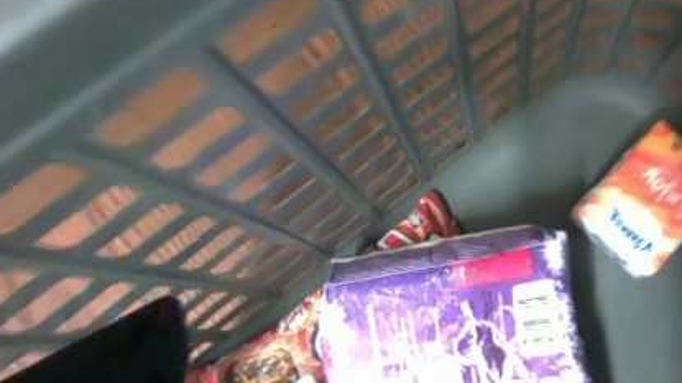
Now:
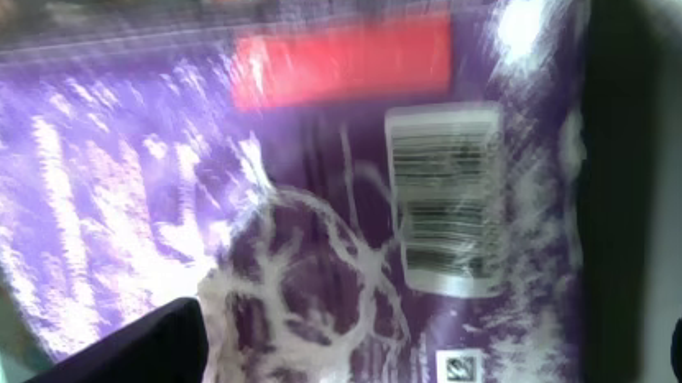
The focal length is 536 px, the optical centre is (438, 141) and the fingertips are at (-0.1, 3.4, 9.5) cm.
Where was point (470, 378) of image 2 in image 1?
out of view
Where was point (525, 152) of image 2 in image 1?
[561, 296]
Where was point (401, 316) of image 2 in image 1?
[524, 370]
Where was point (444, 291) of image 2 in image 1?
[539, 353]
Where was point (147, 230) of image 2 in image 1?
[415, 347]
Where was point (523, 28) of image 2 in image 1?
[554, 250]
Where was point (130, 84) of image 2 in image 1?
[408, 285]
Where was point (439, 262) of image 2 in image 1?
[536, 342]
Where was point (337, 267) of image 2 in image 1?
[498, 349]
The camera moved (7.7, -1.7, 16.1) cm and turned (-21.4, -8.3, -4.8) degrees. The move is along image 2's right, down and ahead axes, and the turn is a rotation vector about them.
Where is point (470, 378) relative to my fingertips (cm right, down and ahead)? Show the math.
Match in image 1: out of view, so can't triangulate
Estimated depth ≈ 9.6 cm
Right of the camera = (x − centre x) × depth / focal length = (470 − 438) × 9.6 / 536 = 0.6 cm
Down from the camera = (y − centre y) × depth / focal length = (378 − 141) × 9.6 / 536 = 4.2 cm
Offset = (right, down, depth) − fingertips = (0.6, 4.2, 9.6) − (-0.1, 3.4, 9.5) = (0.7, 0.8, 0.1) cm
Is that point where the fingertips would close? yes
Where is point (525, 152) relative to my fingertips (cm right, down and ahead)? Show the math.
Match in image 1: (561, 296)
Lens distortion: small
With the camera's turn undone = (561, 296) rotated by (21.4, 8.3, 4.8) degrees = (635, 107)
Disparity in x = 635 − 525 = 110 px
Pixels from centre = 635 − 438 = 197 px
Depth = (focal length × move right − pixels from centre × move ahead) / disparity = (536 × 7.7 − 197 × 16.1) / 110 = (4127.2 − 3171.7) / 110 = 955.5 / 110 = 8.7 cm
Right of the camera = (x − centre x) × depth / focal length = (525 − 438) × 8.7 / 536 = 1.4 cm
Down from the camera = (y − centre y) × depth / focal length = (152 − 141) × 8.7 / 536 = 0.2 cm
Offset = (right, down, depth) − fingertips = (1.4, 0.2, 8.7) − (-0.1, 3.4, 9.5) = (1.5, -3.2, -0.8) cm
Is that point where the fingertips would close? no
